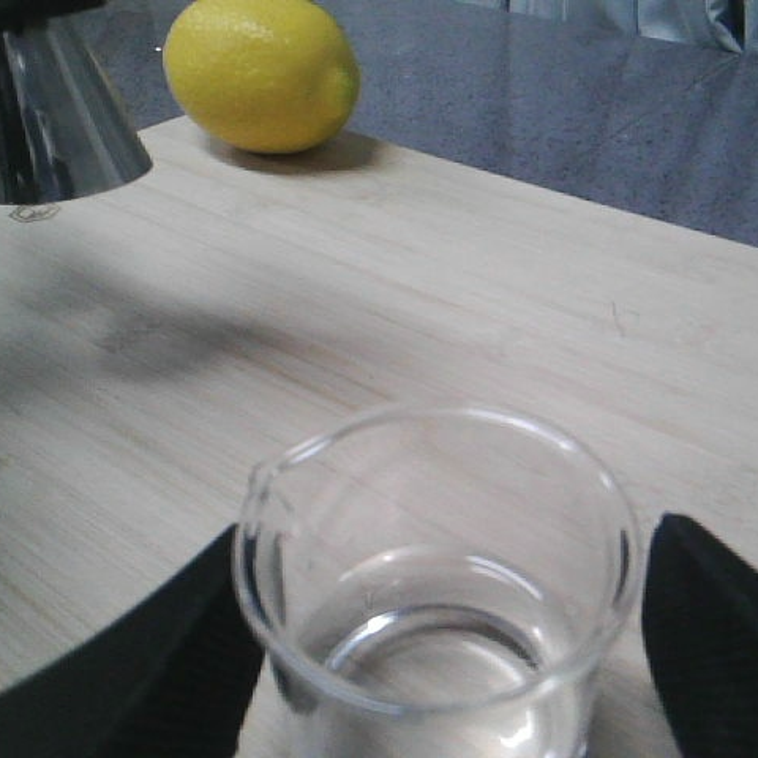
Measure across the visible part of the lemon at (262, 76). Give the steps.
Physical span ≈ 7.8 cm
Opposite edges: (166, 76), (359, 76)
Span in pixels = 359 − 166 = 193 px
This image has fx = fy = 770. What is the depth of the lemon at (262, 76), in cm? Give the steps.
Depth = focal length × physical span ÷ span in pixels = 770 × 7.8 ÷ 193 = 31.1 cm
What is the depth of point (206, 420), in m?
0.200
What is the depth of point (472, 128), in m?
0.427
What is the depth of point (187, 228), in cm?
28.2
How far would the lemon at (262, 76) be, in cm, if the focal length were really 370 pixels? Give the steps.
Depth = focal length × physical span ÷ span in pixels = 370 × 7.8 ÷ 193 = 15.0 cm
